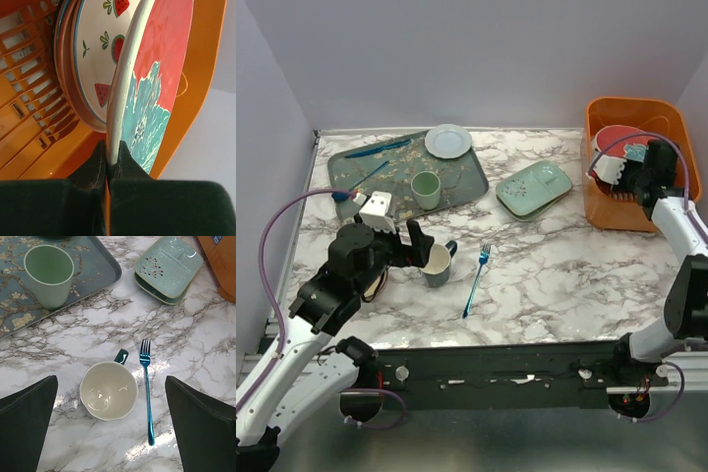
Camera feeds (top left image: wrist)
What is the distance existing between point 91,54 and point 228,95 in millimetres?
362

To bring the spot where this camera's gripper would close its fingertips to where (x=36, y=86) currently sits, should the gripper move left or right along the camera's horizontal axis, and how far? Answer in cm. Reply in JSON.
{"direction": "left", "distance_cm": 9.9}

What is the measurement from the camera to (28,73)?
0.234 m

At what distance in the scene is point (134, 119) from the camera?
0.178 metres

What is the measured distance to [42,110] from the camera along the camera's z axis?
10.47 inches

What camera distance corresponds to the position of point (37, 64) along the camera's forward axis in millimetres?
243

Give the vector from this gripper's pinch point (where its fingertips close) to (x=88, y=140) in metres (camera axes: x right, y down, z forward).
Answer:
(-0.050, 0.021, 0.199)

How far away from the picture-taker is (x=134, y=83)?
0.520 ft

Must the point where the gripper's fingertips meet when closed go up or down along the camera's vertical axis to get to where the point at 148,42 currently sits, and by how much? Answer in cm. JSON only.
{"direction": "up", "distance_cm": 8.5}

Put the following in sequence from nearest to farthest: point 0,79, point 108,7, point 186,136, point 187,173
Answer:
1. point 0,79
2. point 108,7
3. point 187,173
4. point 186,136

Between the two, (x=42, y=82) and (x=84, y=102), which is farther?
(x=42, y=82)

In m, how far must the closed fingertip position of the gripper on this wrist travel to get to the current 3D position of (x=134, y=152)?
0.058

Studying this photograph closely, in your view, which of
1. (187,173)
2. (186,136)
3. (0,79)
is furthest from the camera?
(186,136)

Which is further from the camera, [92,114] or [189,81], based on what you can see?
[189,81]

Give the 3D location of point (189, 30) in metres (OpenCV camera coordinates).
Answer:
(0.084, -0.103, 0.225)

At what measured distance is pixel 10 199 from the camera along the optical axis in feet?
0.107

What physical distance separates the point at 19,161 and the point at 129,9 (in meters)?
0.259

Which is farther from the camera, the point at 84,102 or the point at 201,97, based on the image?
the point at 201,97

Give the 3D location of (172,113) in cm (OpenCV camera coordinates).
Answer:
(10.6, -0.8, 37.1)

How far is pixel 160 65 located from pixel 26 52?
15.6 centimetres

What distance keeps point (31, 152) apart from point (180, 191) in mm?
275

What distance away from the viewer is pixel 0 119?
8.83 inches

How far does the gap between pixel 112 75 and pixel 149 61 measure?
0.099 metres

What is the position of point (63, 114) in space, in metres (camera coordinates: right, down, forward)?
(-0.082, -0.006, 0.292)

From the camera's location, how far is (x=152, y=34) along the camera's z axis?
16.8 centimetres

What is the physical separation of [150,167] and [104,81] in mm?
128

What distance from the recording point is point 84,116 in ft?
0.782
